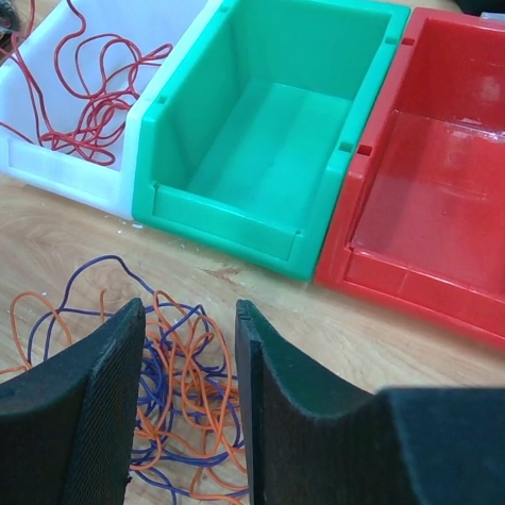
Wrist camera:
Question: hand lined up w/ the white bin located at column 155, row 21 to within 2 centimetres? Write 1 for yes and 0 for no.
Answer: 0

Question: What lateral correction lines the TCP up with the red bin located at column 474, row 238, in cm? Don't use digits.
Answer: Seventeen centimetres to the right

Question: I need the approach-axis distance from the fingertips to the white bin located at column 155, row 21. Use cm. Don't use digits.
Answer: Thirty centimetres

